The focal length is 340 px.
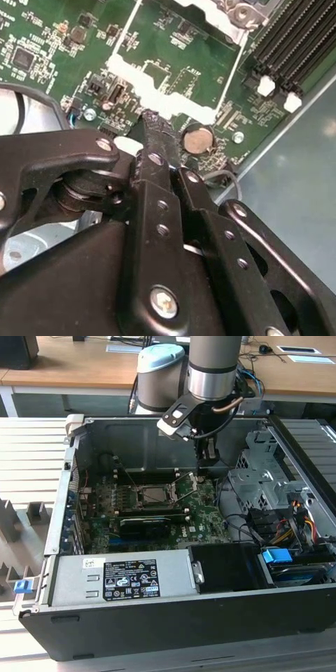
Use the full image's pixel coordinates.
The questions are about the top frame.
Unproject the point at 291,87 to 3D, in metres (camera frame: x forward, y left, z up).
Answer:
(0.205, -0.071, 0.047)

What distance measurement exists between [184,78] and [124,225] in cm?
14.3

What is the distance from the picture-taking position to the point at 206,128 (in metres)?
0.228

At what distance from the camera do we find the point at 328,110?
20.5 centimetres

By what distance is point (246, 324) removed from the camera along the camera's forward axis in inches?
2.78

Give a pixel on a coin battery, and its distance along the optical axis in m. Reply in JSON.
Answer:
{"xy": [197, 137], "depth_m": 0.230}

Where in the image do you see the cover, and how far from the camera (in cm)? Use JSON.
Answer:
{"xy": [175, 106], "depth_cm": 16.9}

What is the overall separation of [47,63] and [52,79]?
0.40 inches

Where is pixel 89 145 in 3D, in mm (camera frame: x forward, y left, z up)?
(107, 25, 7)

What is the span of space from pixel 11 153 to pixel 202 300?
0.057 m

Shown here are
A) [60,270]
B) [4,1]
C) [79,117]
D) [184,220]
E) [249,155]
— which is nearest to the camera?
[60,270]

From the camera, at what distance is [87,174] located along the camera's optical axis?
108mm

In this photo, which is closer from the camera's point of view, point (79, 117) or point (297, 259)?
point (297, 259)

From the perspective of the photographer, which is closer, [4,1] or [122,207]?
[122,207]

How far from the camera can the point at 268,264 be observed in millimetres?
107

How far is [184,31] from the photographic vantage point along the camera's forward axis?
0.193 metres

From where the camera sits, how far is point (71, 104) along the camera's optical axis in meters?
0.214

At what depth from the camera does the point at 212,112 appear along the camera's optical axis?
177 mm

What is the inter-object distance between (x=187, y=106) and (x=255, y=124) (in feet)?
0.256
